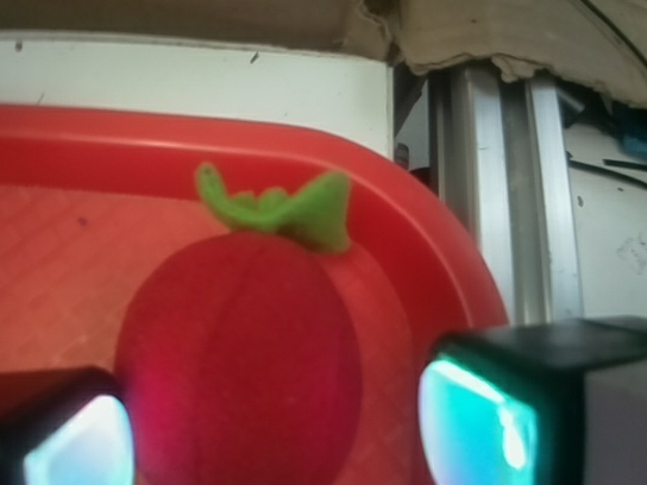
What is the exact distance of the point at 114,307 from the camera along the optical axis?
9.5cm

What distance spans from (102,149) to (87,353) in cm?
5.2

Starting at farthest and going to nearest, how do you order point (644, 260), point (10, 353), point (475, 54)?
1. point (644, 260)
2. point (475, 54)
3. point (10, 353)

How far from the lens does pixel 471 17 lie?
0.116 m

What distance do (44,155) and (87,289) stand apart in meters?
0.037

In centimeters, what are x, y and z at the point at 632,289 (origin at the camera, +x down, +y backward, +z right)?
(1.6, -14.0, 11.0)

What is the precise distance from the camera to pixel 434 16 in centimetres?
11.8

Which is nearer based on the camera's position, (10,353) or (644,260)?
(10,353)

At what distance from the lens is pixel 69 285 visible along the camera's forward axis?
0.095 metres

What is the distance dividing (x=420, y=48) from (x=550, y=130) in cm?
4.4

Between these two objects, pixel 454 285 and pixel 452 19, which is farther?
pixel 452 19

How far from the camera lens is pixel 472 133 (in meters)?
0.111

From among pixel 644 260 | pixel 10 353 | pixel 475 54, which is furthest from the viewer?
pixel 644 260

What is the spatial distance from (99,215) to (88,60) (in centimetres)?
6.1

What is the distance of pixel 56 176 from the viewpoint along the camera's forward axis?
0.324ft

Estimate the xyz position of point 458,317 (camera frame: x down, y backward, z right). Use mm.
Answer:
(17, -91, 30)

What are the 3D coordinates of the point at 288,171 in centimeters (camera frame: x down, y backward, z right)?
(-1.8, -9.8, -0.9)

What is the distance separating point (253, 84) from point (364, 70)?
0.037 meters

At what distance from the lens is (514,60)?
114 mm

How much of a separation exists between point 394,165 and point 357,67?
0.053m

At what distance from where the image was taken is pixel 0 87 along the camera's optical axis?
0.377 ft

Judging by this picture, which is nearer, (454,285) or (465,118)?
(454,285)

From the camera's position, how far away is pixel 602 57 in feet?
0.424
